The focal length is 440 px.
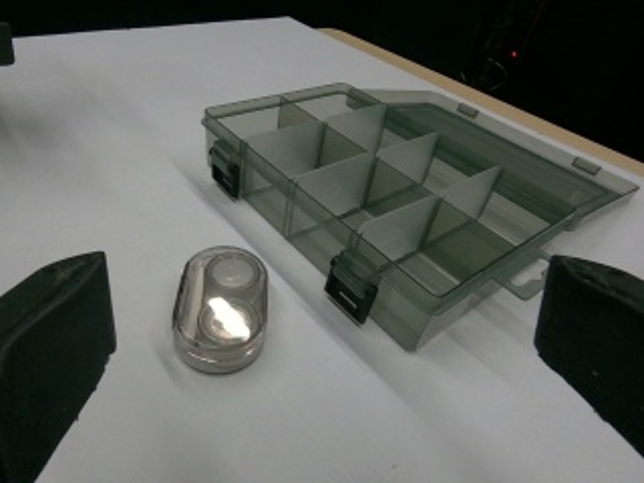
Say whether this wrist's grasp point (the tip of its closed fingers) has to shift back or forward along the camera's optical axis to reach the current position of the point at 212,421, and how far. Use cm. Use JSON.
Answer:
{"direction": "forward", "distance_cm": 5.7}

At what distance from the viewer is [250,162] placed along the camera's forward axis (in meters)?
0.254

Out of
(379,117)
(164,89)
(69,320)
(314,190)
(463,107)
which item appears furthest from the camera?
(463,107)

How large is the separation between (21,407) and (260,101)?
280 millimetres

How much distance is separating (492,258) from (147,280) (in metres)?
0.177

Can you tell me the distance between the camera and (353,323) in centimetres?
22.0

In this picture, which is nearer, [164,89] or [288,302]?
[288,302]

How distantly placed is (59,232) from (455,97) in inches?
16.38

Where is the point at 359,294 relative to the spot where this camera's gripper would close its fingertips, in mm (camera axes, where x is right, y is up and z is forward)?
(17, -18, 93)

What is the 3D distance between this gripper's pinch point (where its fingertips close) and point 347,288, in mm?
104

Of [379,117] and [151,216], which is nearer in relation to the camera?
[151,216]

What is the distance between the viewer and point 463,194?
0.263 metres

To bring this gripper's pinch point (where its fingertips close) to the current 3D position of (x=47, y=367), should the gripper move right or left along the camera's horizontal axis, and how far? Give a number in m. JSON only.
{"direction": "left", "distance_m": 0.040}

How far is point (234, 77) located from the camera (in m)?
0.442

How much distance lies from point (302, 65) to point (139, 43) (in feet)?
0.613

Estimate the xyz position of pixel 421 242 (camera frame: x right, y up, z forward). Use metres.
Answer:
(0.058, -0.001, 0.262)

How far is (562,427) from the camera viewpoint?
0.196 m

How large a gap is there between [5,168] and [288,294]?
210mm

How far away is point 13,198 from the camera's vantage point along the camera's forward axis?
0.249 metres

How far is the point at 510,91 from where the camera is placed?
1.946 m

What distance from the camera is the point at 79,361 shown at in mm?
69

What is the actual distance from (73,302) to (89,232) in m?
0.195

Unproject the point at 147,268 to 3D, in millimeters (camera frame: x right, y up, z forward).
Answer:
(-92, -14, 224)

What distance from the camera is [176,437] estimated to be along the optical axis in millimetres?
162

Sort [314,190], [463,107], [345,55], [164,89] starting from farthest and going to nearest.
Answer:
1. [345,55]
2. [463,107]
3. [164,89]
4. [314,190]

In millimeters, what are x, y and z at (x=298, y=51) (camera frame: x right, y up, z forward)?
(-29, 234, 535)

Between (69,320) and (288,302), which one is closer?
(69,320)
